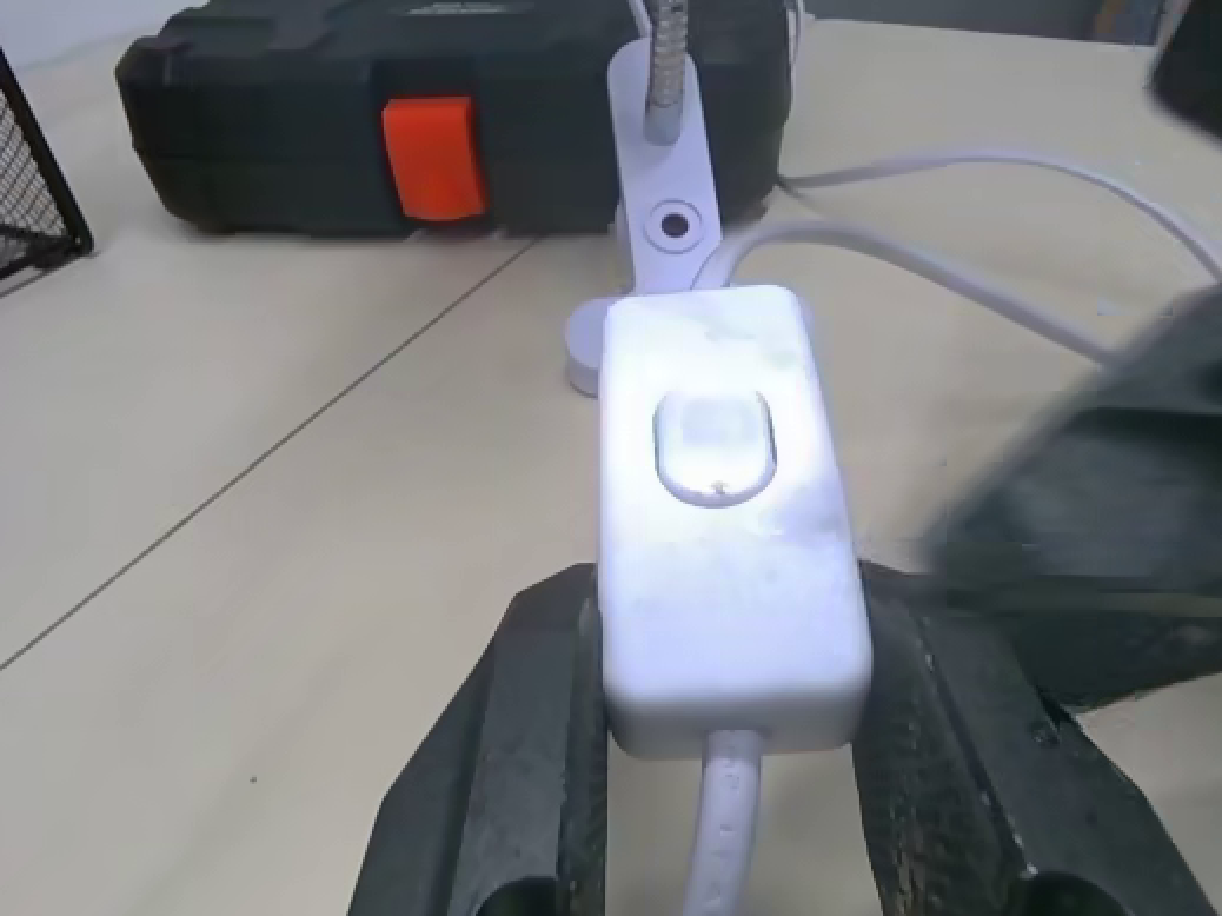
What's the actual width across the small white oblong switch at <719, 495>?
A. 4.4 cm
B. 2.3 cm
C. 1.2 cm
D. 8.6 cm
B.
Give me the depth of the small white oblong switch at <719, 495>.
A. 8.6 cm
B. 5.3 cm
A.
